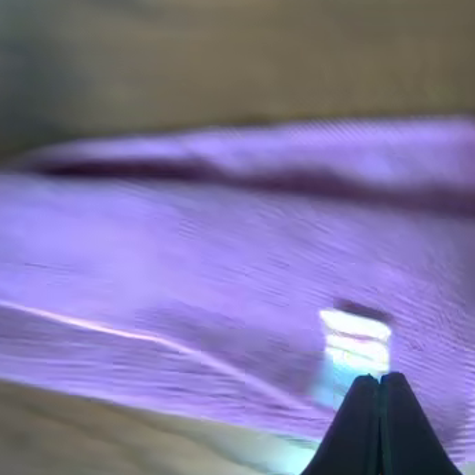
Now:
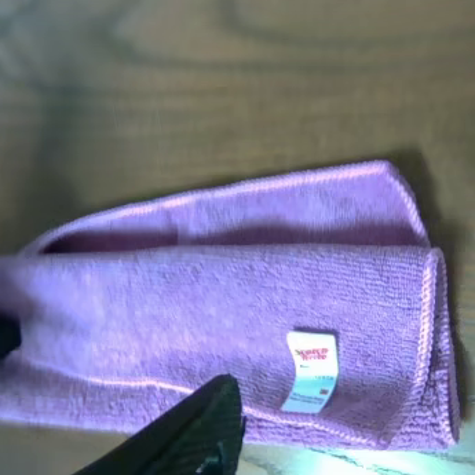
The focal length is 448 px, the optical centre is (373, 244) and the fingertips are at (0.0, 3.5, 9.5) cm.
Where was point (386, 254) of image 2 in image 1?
[467, 227]
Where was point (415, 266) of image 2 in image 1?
out of view
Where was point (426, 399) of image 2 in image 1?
out of view
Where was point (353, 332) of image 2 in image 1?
[406, 315]
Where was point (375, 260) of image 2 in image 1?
[452, 233]
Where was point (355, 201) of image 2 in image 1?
[428, 160]
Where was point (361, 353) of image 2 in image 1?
[411, 343]
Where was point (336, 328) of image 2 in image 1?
[387, 307]
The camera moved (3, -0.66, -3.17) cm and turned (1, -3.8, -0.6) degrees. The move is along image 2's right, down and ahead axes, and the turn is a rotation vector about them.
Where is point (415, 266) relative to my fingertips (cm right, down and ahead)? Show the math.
Same point in image 1: out of view, so can't triangulate
Depth by eye ≈ 17.9 cm
Right of the camera = (x − centre x) × depth / focal length = (415 − 373) × 17.9 / 448 = 1.7 cm
Down from the camera = (y − centre y) × depth / focal length = (266 − 244) × 17.9 / 448 = 0.9 cm
From the fingertips = (right, down, depth) − fingertips = (1.7, 0.9, 17.9) − (0.0, 3.5, 9.5) = (1.7, -2.6, 8.4) cm
Is that point where the fingertips would close? no
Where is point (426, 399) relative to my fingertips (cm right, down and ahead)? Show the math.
Same point in image 1: out of view, so can't triangulate
Depth by eye ≈ 18.1 cm
Right of the camera = (x − centre x) × depth / focal length = (426 − 373) × 18.1 / 448 = 2.1 cm
Down from the camera = (y − centre y) × depth / focal length = (399 − 244) × 18.1 / 448 = 6.3 cm
From the fingertips = (right, down, depth) − fingertips = (2.1, 6.3, 18.1) − (0.0, 3.5, 9.5) = (2.1, 2.8, 8.6) cm
Is that point where the fingertips would close? no
